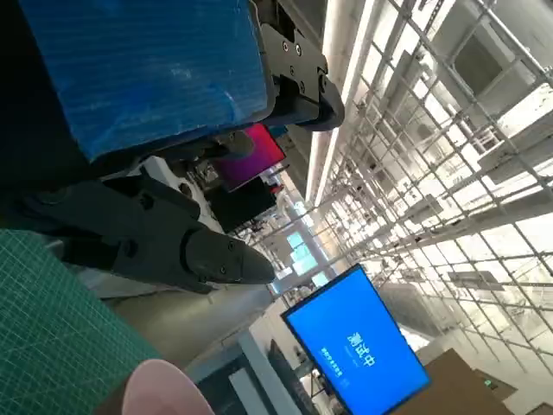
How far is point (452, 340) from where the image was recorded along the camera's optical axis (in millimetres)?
4825

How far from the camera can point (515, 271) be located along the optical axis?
3909mm

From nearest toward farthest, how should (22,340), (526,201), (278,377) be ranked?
(22,340)
(278,377)
(526,201)

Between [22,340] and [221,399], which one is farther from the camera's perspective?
[221,399]

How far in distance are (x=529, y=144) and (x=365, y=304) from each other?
8.465 feet

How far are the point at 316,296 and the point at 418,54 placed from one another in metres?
3.188

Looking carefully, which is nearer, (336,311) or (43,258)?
(43,258)

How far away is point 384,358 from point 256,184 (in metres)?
1.142

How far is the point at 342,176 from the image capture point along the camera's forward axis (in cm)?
602.3

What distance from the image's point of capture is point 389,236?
19.462ft

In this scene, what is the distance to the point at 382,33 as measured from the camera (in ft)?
11.996

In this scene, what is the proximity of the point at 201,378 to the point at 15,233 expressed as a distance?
0.796 metres

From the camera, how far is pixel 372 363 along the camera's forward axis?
3.557 feet

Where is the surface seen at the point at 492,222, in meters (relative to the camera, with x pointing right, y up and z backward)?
(2.316, -0.138, -3.590)

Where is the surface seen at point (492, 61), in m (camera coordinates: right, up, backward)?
(1.707, 1.160, -2.630)

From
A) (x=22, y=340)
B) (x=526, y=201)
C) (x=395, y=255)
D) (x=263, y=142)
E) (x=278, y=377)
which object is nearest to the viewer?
(x=22, y=340)

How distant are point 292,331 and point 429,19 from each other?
3070 mm

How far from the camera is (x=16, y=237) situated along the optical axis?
0.390 m

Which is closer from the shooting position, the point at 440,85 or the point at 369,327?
the point at 369,327

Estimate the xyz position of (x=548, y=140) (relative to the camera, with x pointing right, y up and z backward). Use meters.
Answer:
(2.097, 0.532, -2.577)

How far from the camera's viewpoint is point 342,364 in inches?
42.20

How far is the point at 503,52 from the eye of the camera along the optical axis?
2503mm

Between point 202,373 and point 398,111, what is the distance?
13.380 ft
